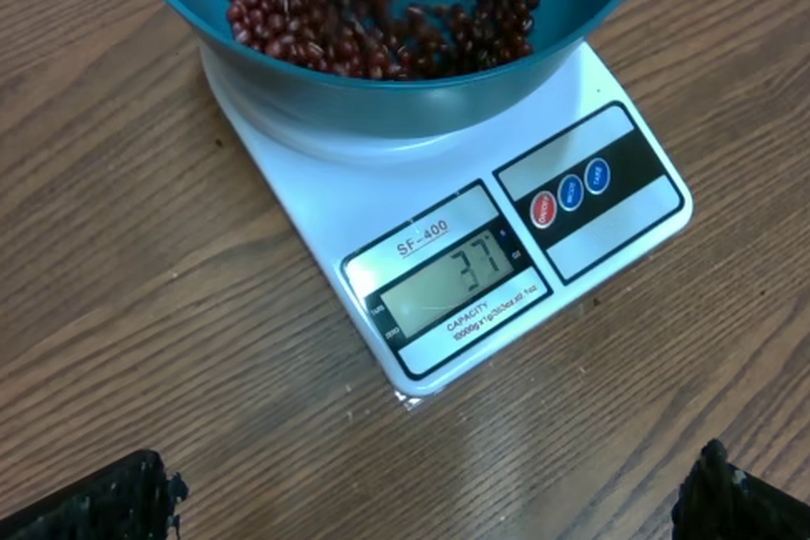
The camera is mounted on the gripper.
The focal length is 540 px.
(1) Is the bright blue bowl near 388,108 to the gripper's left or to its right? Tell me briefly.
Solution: The bright blue bowl near 388,108 is positioned to the gripper's left.
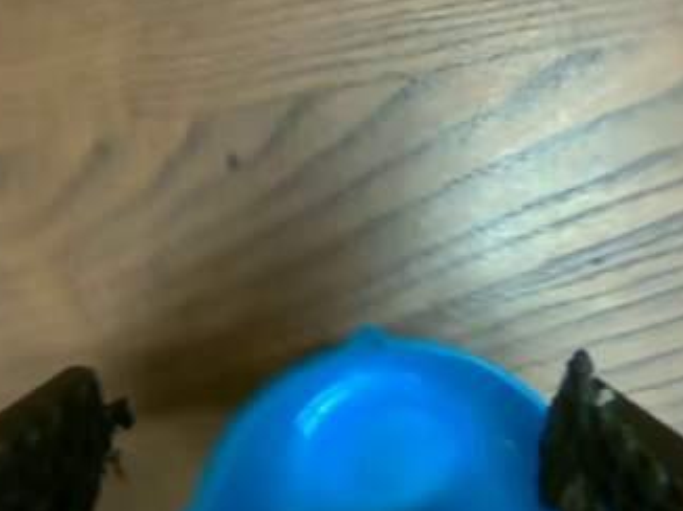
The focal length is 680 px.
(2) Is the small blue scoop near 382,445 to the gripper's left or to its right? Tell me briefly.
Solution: The small blue scoop near 382,445 is positioned to the gripper's right.
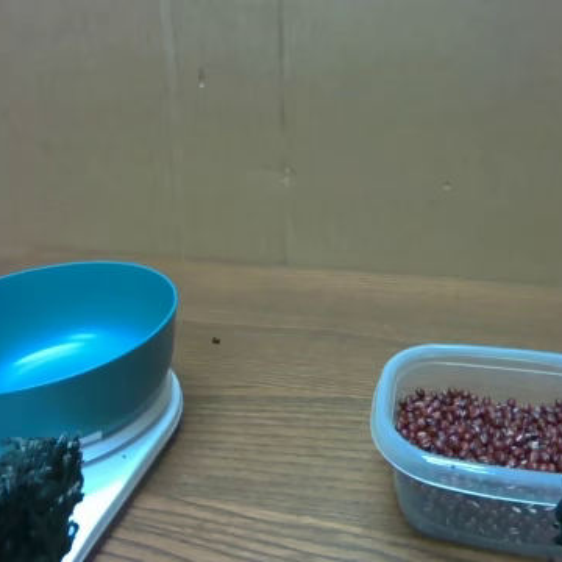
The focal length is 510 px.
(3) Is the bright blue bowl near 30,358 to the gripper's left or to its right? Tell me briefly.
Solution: The bright blue bowl near 30,358 is positioned to the gripper's left.
